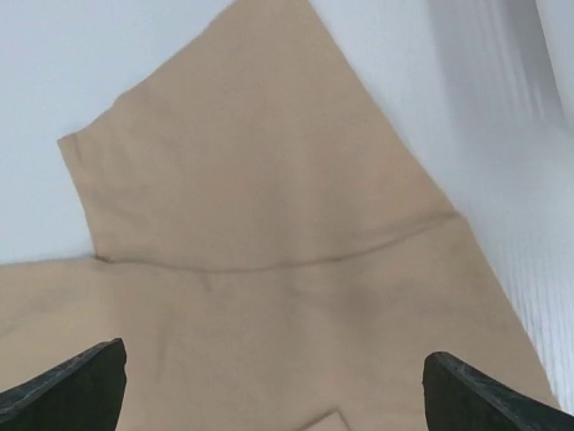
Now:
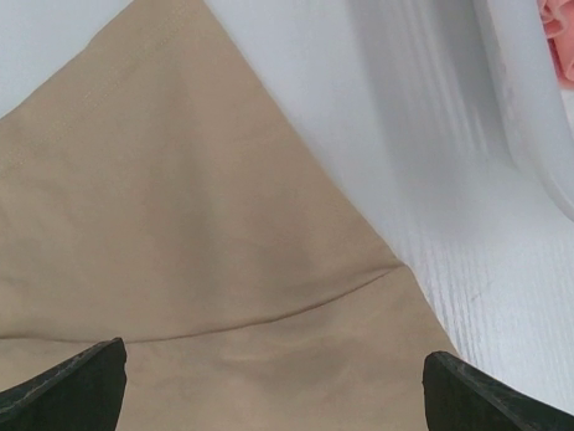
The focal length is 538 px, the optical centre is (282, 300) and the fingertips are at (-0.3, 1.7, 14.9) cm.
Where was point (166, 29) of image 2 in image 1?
[269, 14]
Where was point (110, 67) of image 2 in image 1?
[222, 46]
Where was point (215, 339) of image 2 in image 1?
[291, 272]
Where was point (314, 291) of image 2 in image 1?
[379, 234]
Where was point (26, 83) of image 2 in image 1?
[155, 59]
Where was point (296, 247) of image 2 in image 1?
[366, 197]
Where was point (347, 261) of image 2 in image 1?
[410, 210]
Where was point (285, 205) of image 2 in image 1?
[359, 161]
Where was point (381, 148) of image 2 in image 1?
[446, 113]
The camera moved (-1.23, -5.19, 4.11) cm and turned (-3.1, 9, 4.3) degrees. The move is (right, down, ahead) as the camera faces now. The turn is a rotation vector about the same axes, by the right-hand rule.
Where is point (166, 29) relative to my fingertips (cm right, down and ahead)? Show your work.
In image 1: (269, 14)
Lens distortion: small
With the camera's turn undone = (269, 14) rotated by (3.1, -9, -4.3) degrees = (158, -26)
Parallax in y = -26 - 29 = -55 px
Pixels from centre = -26 - 300 = -326 px
Depth = (focal length * move down - pixels from centre * move ahead) / parallax = (538 * (-5.19) - (-326) * 4.11) / (-55) = (-2792.22 - (-1339.86)) / (-55) = -1452.36 / (-55) = 26.4 cm
Right of the camera = (x - centre x) * depth / focal length = (166 - 282) * 26.4 / 538 = -5.7 cm
Down from the camera = (y - centre y) * depth / focal length = (29 - 300) * 26.4 / 538 = -13.3 cm
Offset = (right, down, depth) - fingertips = (-5.7, -13.3, 26.4) - (-0.3, 1.7, 14.9) = (-5.4, -15.0, 11.5) cm
Between the fingers? no
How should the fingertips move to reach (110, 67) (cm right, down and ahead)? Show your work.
In image 1: (222, 46)
Lens distortion: small
With the camera's turn undone = (222, 46) rotated by (3.1, -9, -4.3) degrees = (110, 9)
Parallax in y = 9 - 67 = -58 px
Pixels from centre = 9 - 300 = -291 px
Depth = (focal length * move down - pixels from centre * move ahead) / parallax = (538 * (-5.19) - (-291) * 4.11) / (-58) = (-2792.22 - (-1196.01)) / (-58) = -1596.21 / (-58) = 27.5 cm
Right of the camera = (x - centre x) * depth / focal length = (110 - 282) * 27.5 / 538 = -8.8 cm
Down from the camera = (y - centre y) * depth / focal length = (67 - 300) * 27.5 / 538 = -11.9 cm
Offset = (right, down, depth) - fingertips = (-8.8, -11.9, 27.5) - (-0.3, 1.7, 14.9) = (-8.5, -13.6, 12.6) cm
Between the fingers? no
